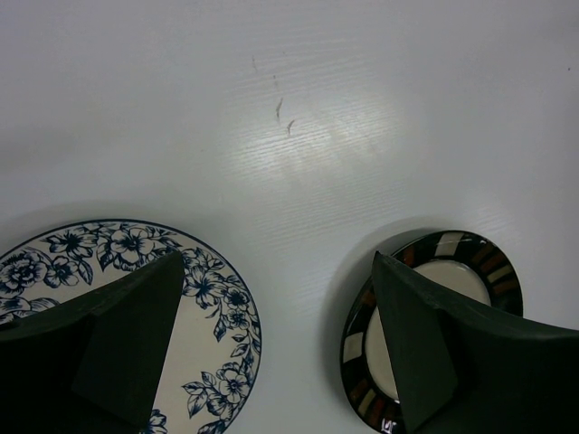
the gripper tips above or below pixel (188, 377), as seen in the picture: above
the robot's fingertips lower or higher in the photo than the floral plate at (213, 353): higher
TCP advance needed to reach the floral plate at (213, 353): 2.4 centimetres
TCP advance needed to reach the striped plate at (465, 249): 12.2 centimetres
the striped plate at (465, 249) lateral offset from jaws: right by 18.2 centimetres
